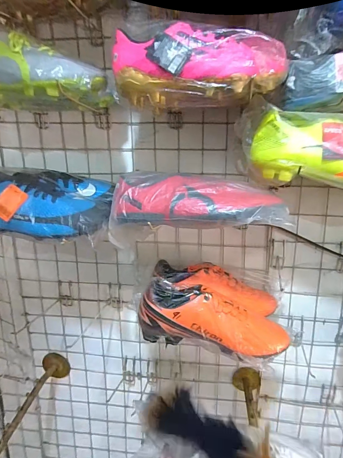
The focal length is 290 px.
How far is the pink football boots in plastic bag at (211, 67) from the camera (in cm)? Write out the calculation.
Edges: (112, 71), (287, 53)
Real span ≈ 26.3 cm
Span in the image = √((287 - 112)² + (71 - 53)²) = 176 px
Depth = focal length · real span / span in the image = 290 · 26.3 / 176 = 43.3 cm
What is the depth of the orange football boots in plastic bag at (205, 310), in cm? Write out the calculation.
Edges: (137, 308), (290, 337)
Real span ≈ 29.0 cm
Span in the image = √((290 - 137)² + (337 - 308)²) = 156 px
Depth = focal length · real span / span in the image = 290 · 29.0 / 156 = 53.9 cm
